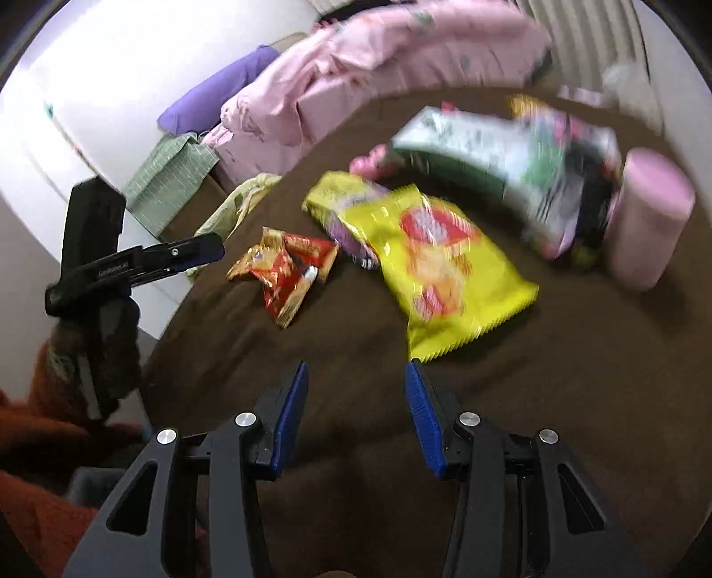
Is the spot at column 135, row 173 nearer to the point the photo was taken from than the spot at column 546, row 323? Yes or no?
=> No.
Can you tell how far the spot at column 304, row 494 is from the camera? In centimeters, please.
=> 12
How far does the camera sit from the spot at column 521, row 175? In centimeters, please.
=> 13
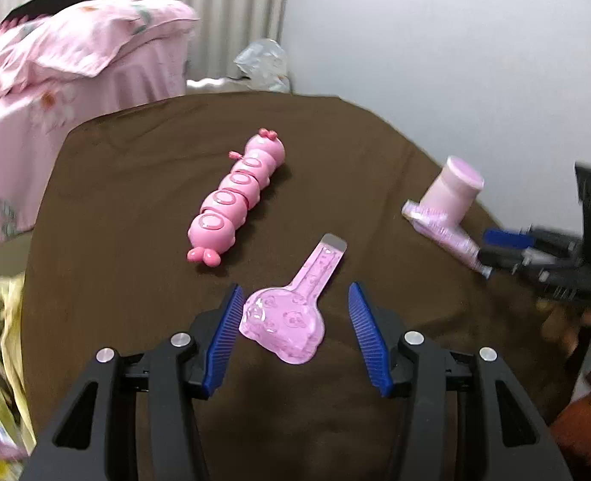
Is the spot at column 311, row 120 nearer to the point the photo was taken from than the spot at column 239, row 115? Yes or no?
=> No.
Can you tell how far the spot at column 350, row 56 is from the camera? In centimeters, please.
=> 94
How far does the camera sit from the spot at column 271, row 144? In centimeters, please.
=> 23
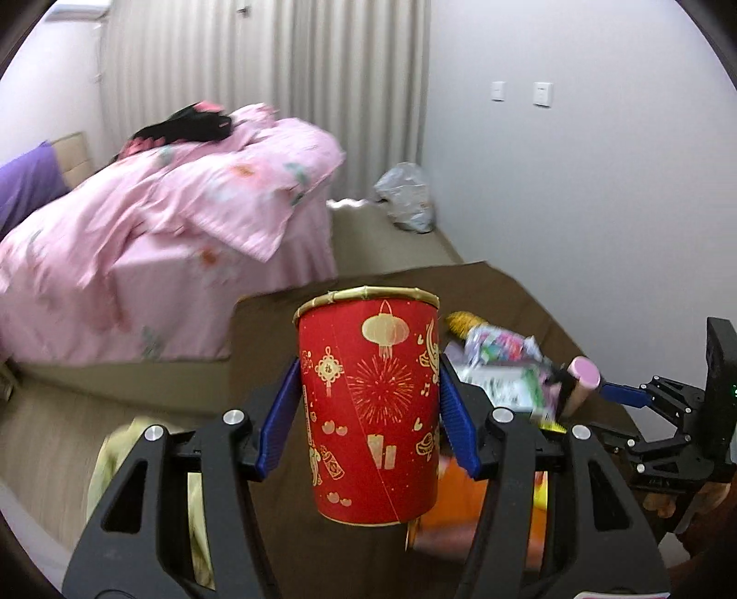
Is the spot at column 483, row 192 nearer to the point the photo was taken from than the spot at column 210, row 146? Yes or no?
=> No.
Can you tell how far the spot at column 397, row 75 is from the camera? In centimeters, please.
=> 162
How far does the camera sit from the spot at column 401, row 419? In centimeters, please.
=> 8
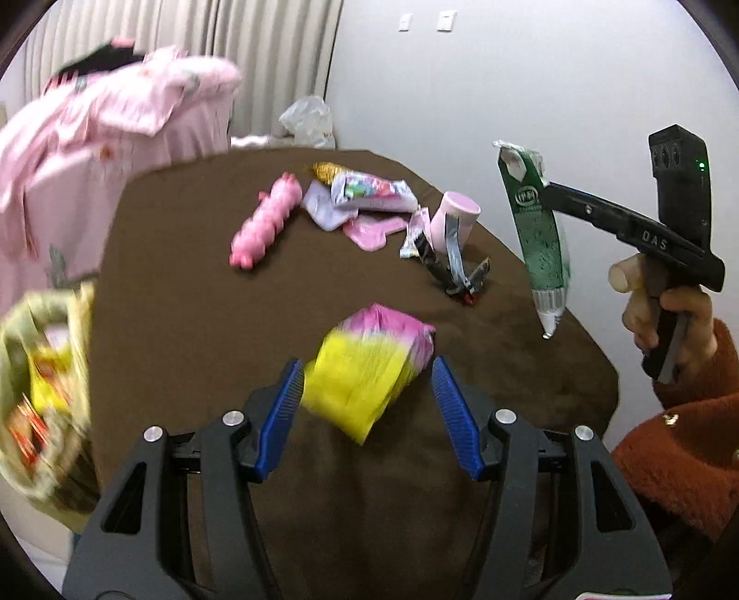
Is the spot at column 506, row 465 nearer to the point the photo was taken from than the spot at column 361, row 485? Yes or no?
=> Yes.
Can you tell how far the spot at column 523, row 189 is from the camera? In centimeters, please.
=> 18
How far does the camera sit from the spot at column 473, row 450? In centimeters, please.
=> 7
